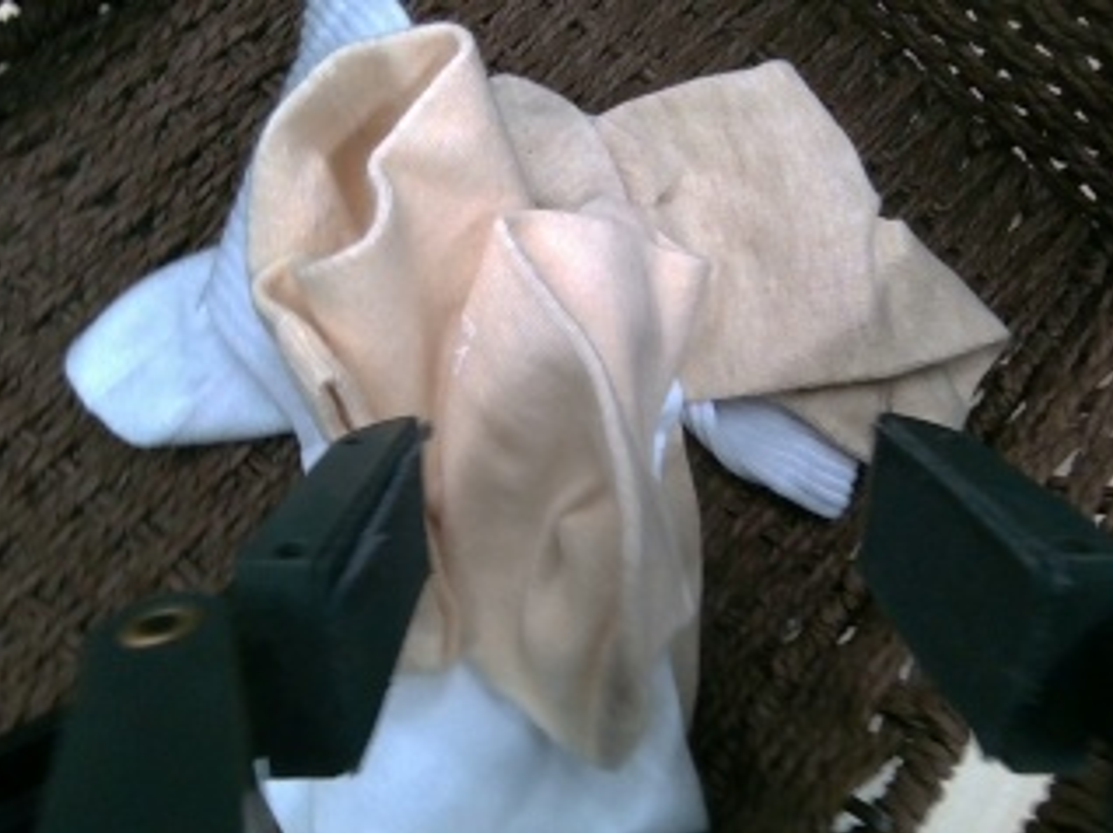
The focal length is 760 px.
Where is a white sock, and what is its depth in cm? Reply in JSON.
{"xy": [771, 449], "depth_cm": 19.0}
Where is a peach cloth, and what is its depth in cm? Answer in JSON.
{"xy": [530, 257], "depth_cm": 14.0}
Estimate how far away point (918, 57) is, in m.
0.225
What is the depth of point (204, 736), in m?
0.053
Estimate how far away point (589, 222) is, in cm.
14.4
